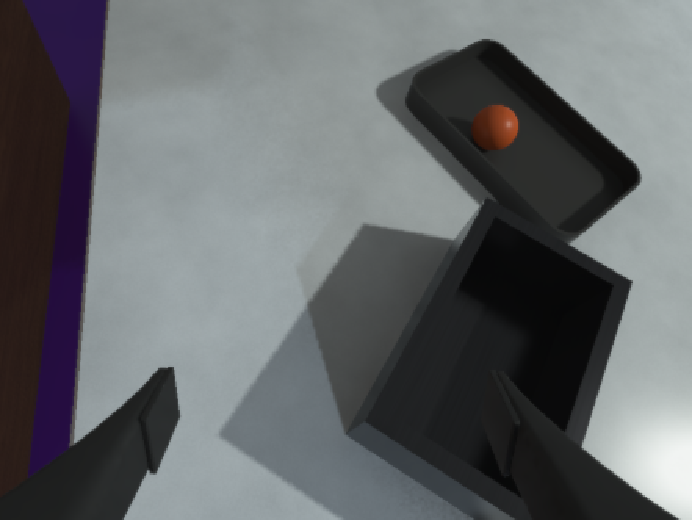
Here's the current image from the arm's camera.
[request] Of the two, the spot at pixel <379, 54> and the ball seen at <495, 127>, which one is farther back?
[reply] The spot at pixel <379, 54>
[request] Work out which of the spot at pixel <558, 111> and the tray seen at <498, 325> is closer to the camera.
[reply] The tray seen at <498, 325>
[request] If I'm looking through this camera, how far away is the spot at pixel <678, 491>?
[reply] About 0.23 m
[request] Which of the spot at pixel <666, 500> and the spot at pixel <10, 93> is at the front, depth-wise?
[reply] The spot at pixel <666, 500>
